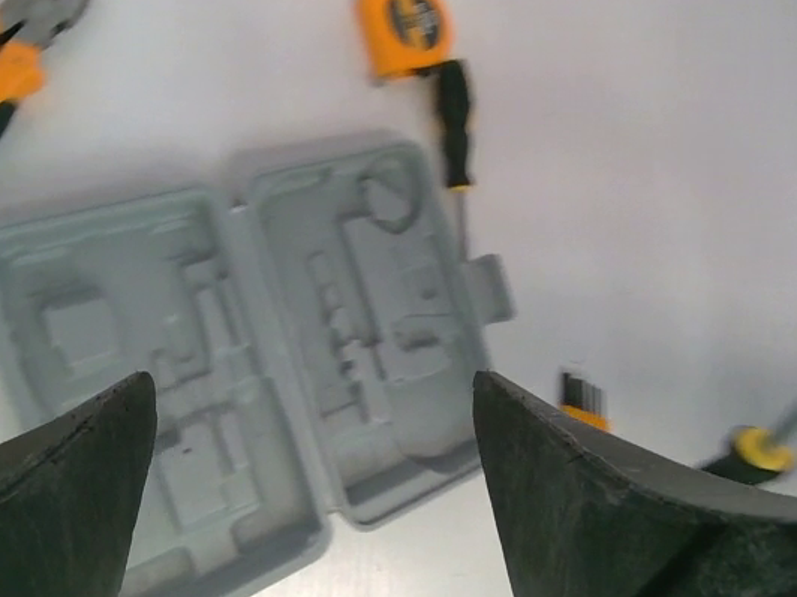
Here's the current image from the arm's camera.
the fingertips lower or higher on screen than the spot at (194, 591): higher
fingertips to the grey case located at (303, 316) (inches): 6.8
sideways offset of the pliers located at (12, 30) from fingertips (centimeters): left by 14.0
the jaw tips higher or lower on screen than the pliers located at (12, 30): lower
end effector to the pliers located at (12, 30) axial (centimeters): 19.3
